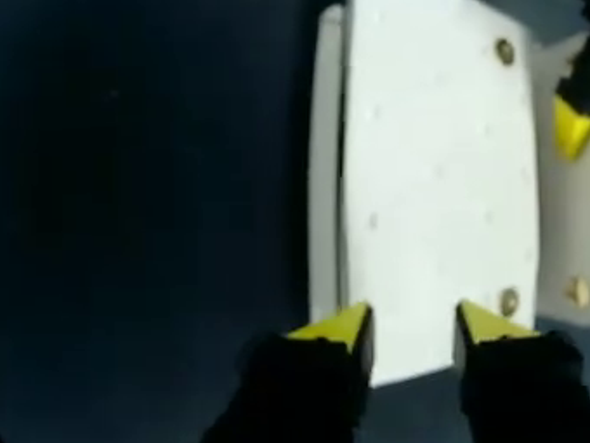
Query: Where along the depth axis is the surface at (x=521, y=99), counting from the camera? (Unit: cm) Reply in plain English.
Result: The depth is 17 centimeters.
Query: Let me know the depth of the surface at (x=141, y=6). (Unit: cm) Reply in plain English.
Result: That's 16 centimeters.
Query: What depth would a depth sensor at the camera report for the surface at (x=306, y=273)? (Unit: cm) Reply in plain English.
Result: It's 20 centimeters away.
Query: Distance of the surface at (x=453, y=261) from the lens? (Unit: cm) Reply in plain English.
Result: Roughly 16 centimeters from the viewpoint.
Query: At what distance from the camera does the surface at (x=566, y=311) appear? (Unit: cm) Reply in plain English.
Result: About 18 centimeters from the camera.
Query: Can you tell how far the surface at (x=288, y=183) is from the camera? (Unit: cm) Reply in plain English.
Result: 20 centimeters or so.
